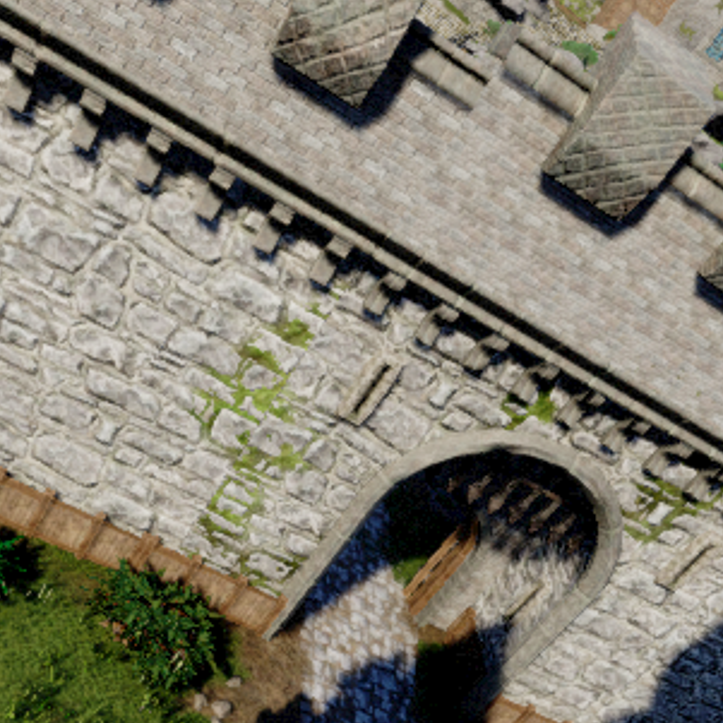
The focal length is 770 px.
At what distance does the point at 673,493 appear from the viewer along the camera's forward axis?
14.4 meters

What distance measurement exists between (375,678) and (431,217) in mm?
10240

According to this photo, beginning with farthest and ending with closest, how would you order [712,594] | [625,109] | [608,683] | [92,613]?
[608,683], [712,594], [92,613], [625,109]

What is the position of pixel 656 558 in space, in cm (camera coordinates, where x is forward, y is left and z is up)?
(1508, -574, -390)

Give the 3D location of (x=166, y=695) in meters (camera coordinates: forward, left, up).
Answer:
(12.97, 3.42, -5.87)

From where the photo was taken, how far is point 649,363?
12642 millimetres

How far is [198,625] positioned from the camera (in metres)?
13.0

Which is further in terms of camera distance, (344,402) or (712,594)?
(712,594)

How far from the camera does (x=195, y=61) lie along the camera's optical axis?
34.3 feet

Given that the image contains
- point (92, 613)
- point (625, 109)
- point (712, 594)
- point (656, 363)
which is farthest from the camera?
point (712, 594)

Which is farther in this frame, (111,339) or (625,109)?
(111,339)

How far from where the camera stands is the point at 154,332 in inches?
498

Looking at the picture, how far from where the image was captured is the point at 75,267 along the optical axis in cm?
1212

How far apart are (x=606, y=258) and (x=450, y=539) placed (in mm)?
9139

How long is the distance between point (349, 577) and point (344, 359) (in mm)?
7904

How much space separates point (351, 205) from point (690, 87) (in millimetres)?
4696

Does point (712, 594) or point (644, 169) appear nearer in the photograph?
point (644, 169)

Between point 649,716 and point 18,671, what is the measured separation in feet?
44.1

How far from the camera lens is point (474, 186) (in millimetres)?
11284

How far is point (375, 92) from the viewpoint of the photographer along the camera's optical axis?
1071cm

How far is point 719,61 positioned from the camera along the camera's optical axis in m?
50.1

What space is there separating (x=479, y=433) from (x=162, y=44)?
791 cm

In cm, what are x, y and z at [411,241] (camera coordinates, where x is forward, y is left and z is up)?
(1160, -72, 175)
